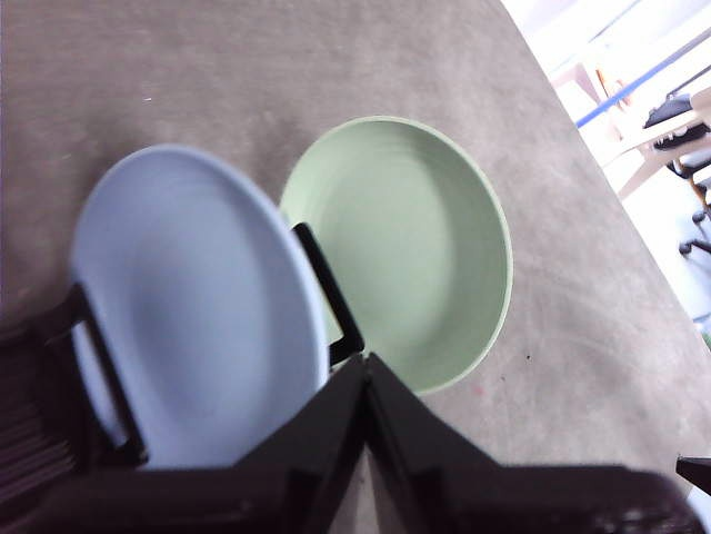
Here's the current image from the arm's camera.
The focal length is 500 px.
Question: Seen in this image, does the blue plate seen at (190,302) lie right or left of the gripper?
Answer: left

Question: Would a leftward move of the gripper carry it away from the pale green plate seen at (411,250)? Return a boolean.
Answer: true

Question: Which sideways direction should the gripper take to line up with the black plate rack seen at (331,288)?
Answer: left

